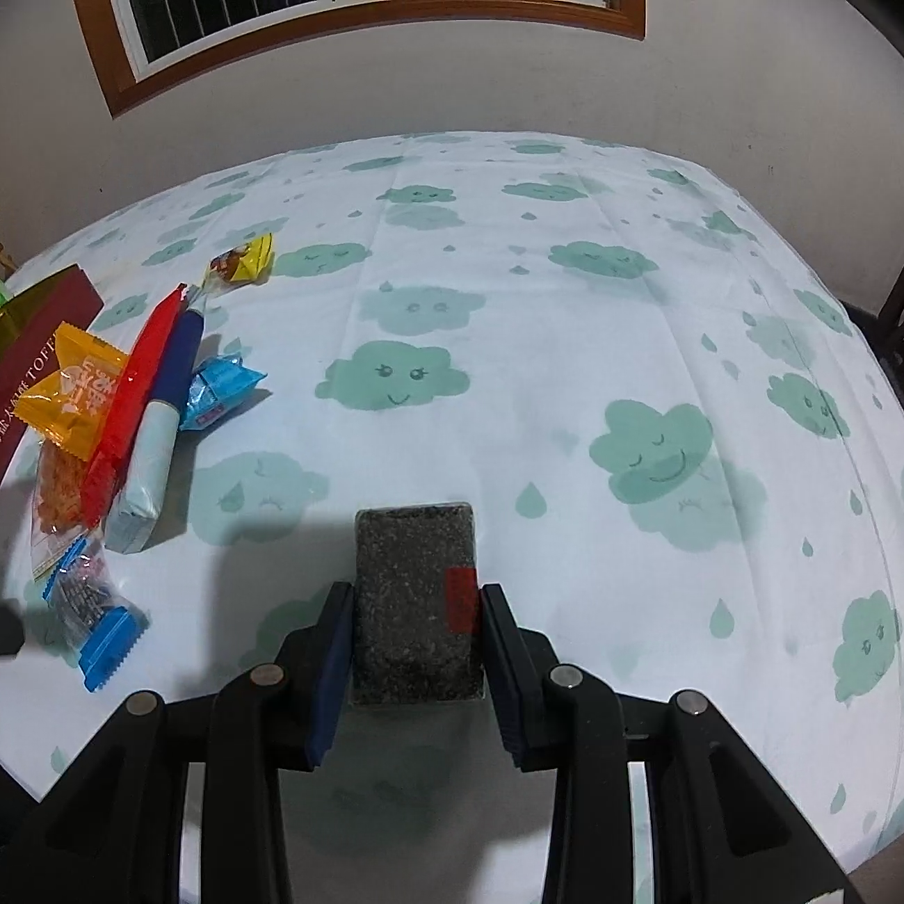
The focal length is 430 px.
grip width for the dark block located at x=416, y=613: 1.3 inches.
measured depth of the dark block located at x=416, y=613: 4.2 inches.
